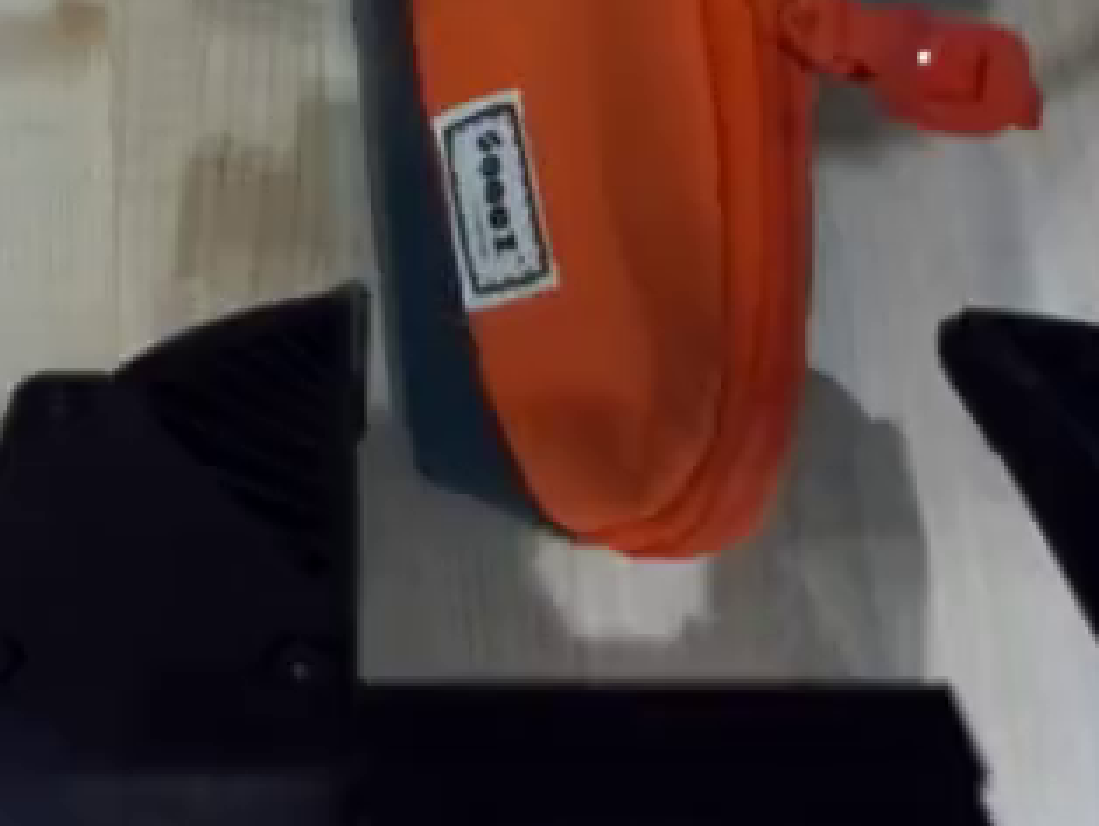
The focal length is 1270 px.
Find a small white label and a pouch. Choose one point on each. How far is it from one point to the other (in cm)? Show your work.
Small white label: pixel (488, 197), depth ≈ 22.7 cm
Pouch: pixel (579, 54), depth ≈ 20.8 cm
Gap across the image ≈ 2.6 cm
Depth gap = 22.7 - 20.8 = 1.9 cm
Total distance = √(gap across the image² + depth gap²) = √(2.6² + 1.9²) = 3.2 cm
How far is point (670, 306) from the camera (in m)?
0.20
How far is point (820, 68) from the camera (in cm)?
18.4
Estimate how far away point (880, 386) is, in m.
0.28
